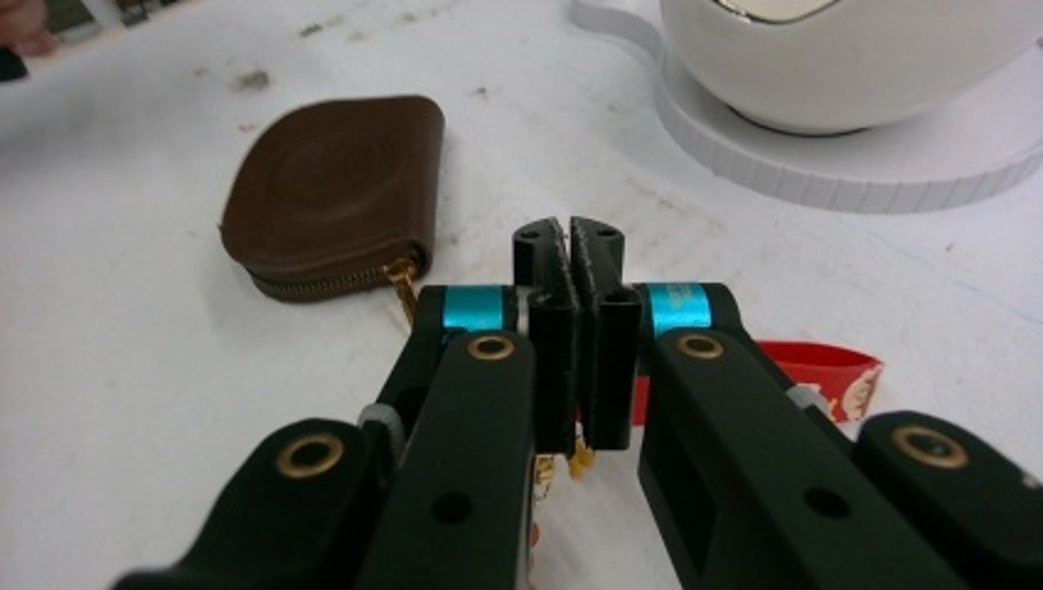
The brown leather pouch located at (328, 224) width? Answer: 0.085 meters.
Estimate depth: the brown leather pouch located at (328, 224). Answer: 0.203 meters.
